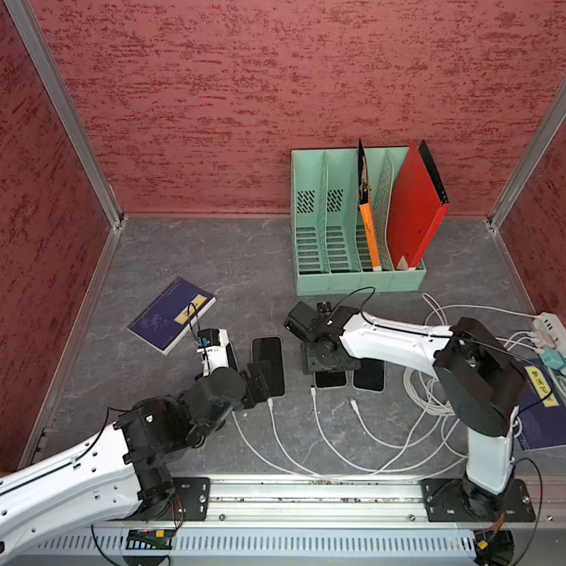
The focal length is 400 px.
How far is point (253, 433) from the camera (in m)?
0.836
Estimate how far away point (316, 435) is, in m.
0.832
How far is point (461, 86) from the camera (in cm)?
94.1
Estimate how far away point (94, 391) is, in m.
0.888
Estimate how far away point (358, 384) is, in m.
0.902
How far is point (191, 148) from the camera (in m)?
1.082
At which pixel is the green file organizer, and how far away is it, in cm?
(331, 249), 115.4 cm
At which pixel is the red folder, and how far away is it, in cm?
(413, 202), 99.7 cm
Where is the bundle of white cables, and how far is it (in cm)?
(524, 346), 92.4 cm
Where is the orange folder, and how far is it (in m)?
(363, 177), 0.900 m
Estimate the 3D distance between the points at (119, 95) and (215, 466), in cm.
86.6
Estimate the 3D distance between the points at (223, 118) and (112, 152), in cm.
33.5
